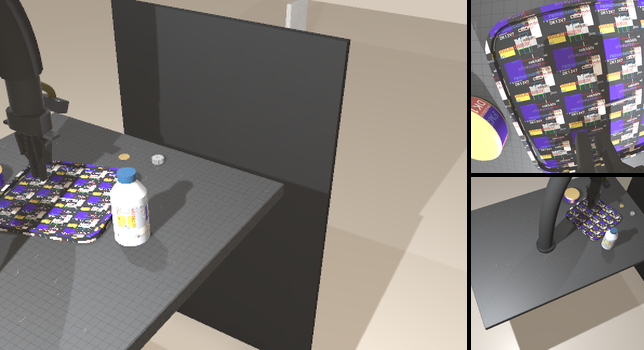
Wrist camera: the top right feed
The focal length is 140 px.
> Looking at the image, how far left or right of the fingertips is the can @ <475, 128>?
Roughly 11.4cm left for the can @ <475, 128>.
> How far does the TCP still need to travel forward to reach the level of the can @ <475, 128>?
Roughly 1.2cm.
